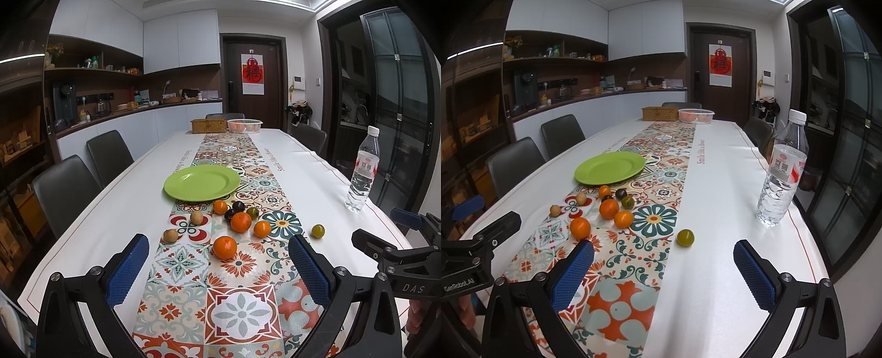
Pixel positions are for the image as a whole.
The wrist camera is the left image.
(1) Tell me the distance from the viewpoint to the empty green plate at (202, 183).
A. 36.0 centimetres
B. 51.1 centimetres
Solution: B
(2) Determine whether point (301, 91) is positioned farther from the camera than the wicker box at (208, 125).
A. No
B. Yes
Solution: B
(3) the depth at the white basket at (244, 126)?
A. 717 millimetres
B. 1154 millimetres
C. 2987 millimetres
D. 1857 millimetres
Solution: B
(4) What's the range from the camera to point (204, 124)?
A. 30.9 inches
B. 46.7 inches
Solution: B
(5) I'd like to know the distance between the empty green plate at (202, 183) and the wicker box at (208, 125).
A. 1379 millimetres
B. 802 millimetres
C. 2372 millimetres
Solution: B
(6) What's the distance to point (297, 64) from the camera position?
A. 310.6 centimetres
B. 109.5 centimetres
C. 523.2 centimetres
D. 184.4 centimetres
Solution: D
